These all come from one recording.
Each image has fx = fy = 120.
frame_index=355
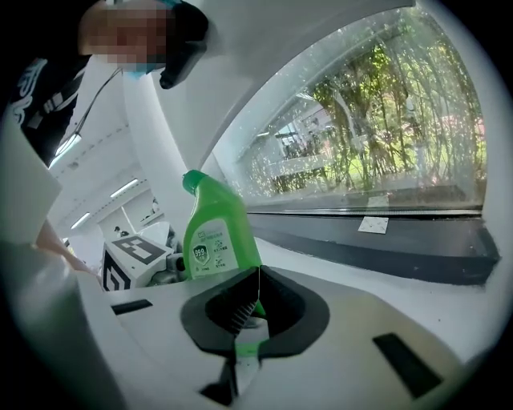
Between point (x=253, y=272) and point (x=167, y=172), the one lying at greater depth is point (x=167, y=172).
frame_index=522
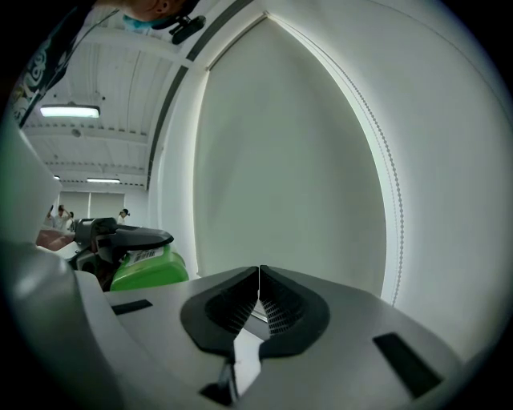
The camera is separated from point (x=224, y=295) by 0.06 metres.
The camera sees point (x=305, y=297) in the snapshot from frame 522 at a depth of 0.06 metres.
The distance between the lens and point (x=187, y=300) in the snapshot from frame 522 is 0.05 metres.
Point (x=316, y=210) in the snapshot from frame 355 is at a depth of 0.27 metres.
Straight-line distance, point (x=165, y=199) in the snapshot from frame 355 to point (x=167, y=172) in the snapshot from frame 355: 0.14 metres.
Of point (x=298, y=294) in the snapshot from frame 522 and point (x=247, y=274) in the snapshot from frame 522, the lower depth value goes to point (x=298, y=294) in the snapshot from frame 522.
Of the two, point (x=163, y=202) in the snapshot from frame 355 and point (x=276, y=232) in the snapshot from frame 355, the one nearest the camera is point (x=276, y=232) in the snapshot from frame 355.
